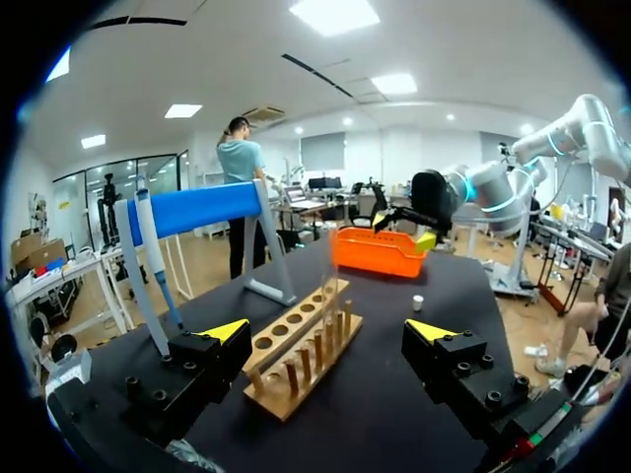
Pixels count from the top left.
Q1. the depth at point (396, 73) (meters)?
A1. Approx. 2.031 meters

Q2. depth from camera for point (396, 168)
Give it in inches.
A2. Approx. 189.8 inches

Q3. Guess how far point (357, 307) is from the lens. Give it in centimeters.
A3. Approx. 43.4 centimeters

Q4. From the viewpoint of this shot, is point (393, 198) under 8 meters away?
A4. Yes

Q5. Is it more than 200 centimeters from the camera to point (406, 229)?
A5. Yes

